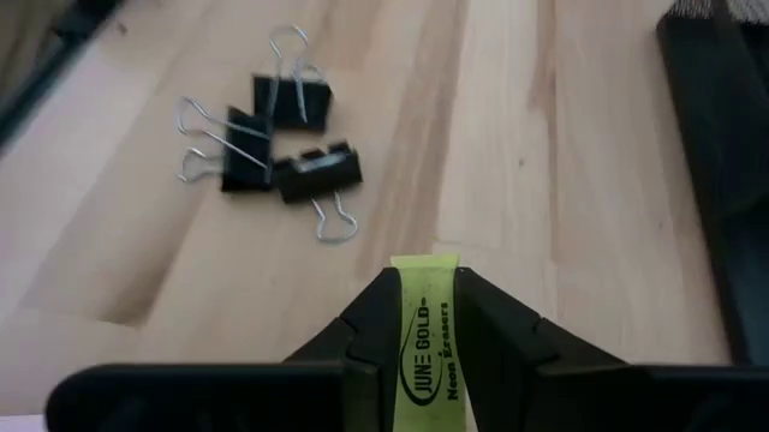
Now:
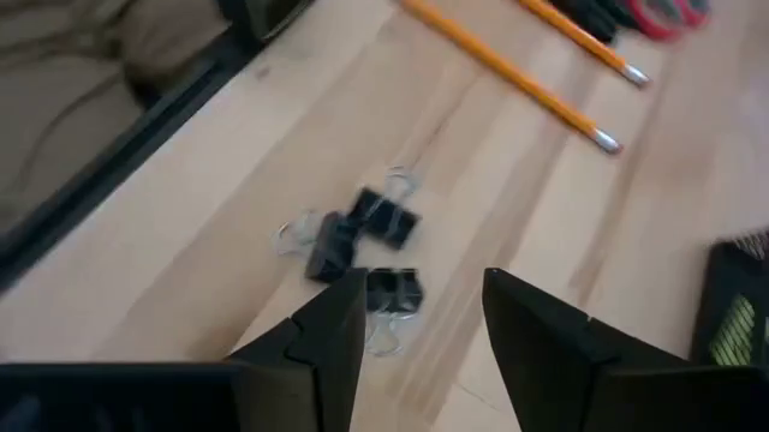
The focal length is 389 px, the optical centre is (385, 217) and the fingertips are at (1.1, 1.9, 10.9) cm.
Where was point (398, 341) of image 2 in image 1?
[352, 221]
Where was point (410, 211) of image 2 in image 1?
[311, 80]
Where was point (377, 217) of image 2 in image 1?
[282, 103]
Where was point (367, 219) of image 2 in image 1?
[271, 109]
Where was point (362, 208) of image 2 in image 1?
[261, 100]
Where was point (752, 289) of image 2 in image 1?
[717, 65]
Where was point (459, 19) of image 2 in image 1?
out of view
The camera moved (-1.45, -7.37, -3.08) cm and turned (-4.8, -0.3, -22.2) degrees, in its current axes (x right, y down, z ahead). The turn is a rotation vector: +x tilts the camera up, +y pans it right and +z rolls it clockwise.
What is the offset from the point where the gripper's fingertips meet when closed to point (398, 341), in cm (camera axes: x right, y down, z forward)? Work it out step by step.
Match in image 1: (352, 221)
Lens distortion: small
Corrected for the turn = (352, 221) rotated by (4.8, 0.3, 22.2) degrees = (361, 177)
Shift in y = 177 - 341 = -164 px
Pixels from centre = 177 - 217 = -40 px
Depth = (focal length · move down - pixels from centre · move ahead) / shift = (389 · (-7.37) - (-40) · (-3.08)) / (-164) = (-2866.93 - 123.2) / (-164) = -2990.13 / (-164) = 18.2 cm
Right of the camera = (x - centre x) · depth / focal length = (398 - 385) · 18.2 / 389 = 0.6 cm
Down from the camera = (y - centre y) · depth / focal length = (341 - 217) · 18.2 / 389 = 5.8 cm
Offset = (right, down, depth) - fingertips = (0.6, 5.8, 18.2) - (1.1, 1.9, 10.9) = (-0.5, 3.9, 7.3) cm
If I closed now, would that point be between the fingertips? no
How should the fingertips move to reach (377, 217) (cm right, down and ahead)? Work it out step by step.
Match in image 1: (282, 103)
Lens distortion: small
Corrected for the turn = (282, 103) rotated by (4.8, 0.3, 22.2) degrees = (339, 36)
Shift in y = 36 - 217 = -181 px
Pixels from centre = 36 - 217 = -181 px
Depth = (focal length · move down - pixels from centre · move ahead) / shift = (389 · (-7.37) - (-181) · (-3.08)) / (-181) = (-2866.93 - 557.48) / (-181) = -3424.41 / (-181) = 18.9 cm
Right of the camera = (x - centre x) · depth / focal length = (377 - 385) · 18.9 / 389 = -0.4 cm
Down from the camera = (y - centre y) · depth / focal length = (217 - 217) · 18.9 / 389 = 0.0 cm
Offset = (right, down, depth) - fingertips = (-0.4, 0.0, 18.9) - (1.1, 1.9, 10.9) = (-1.5, -1.9, 8.0) cm
If I closed now, would that point be between the fingertips? no
